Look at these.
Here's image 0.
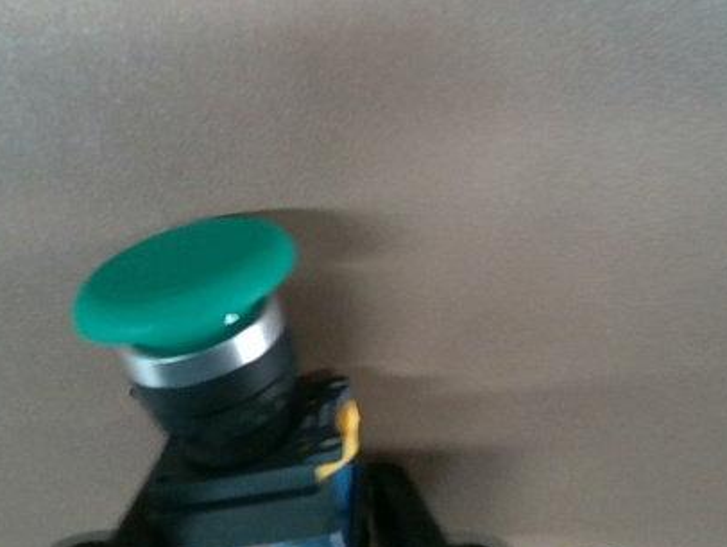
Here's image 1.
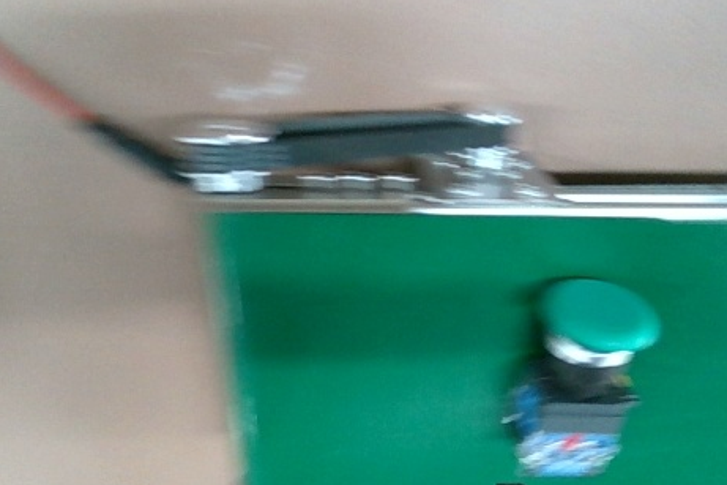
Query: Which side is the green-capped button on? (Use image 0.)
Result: left
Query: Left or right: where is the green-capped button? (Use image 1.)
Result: right
